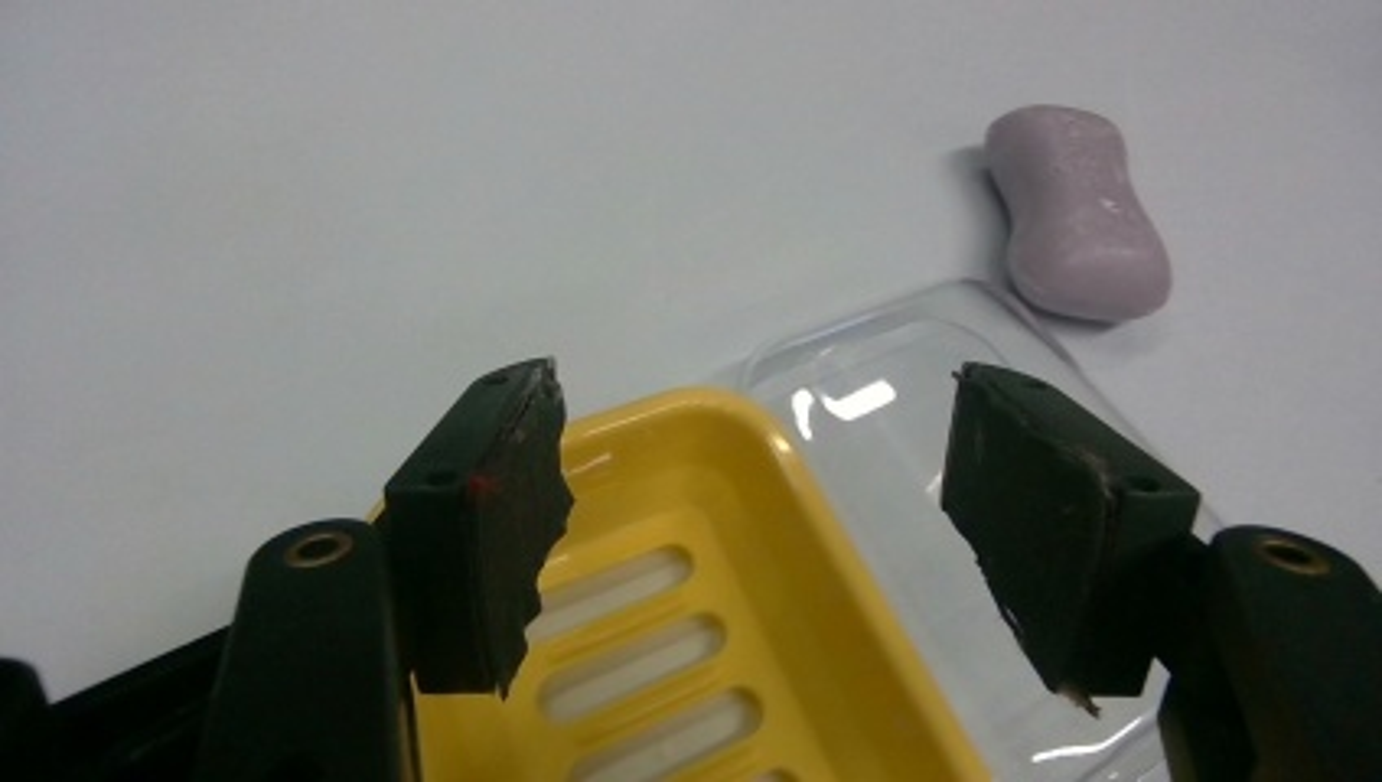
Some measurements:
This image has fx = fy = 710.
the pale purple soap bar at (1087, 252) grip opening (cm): 4
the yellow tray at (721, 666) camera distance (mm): 156
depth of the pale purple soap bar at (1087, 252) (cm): 21
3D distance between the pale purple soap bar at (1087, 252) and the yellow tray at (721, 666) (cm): 16
